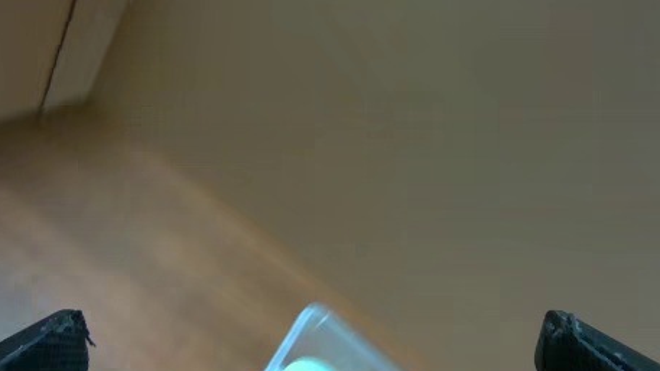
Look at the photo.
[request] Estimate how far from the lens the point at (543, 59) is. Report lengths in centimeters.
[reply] 64.2 centimeters
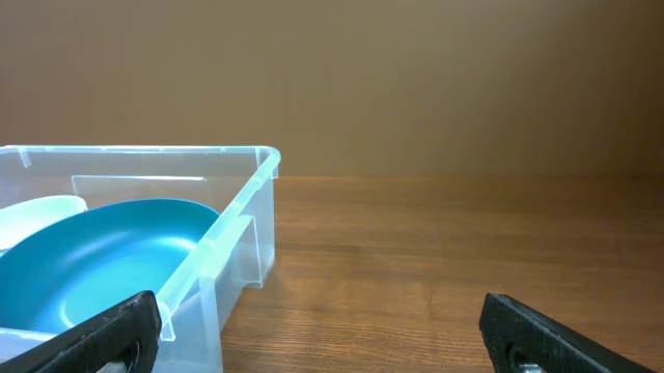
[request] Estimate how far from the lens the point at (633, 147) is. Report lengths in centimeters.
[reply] 56.8 centimeters
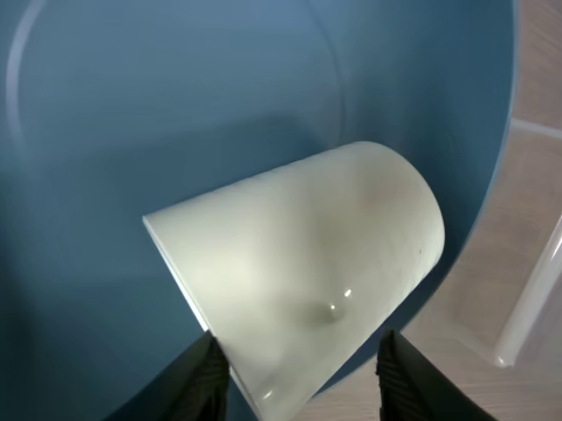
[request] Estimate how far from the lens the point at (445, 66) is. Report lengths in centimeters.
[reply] 13.4 centimeters
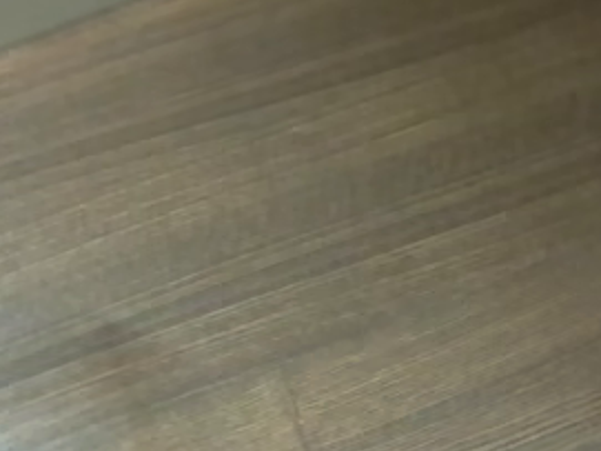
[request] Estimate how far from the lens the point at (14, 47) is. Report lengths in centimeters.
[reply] 50.2 centimeters
